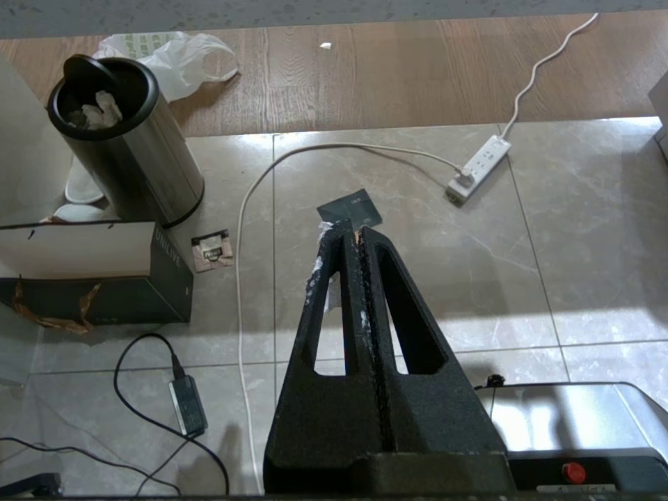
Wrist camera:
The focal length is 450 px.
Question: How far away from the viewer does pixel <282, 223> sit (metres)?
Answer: 1.111 m

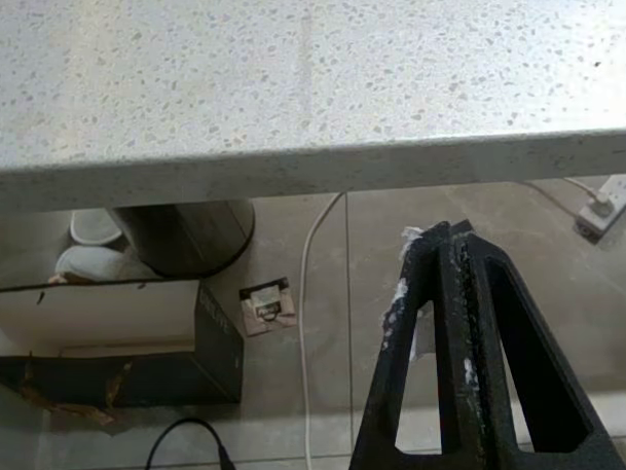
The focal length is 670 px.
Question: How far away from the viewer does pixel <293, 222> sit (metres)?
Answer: 1.312 m

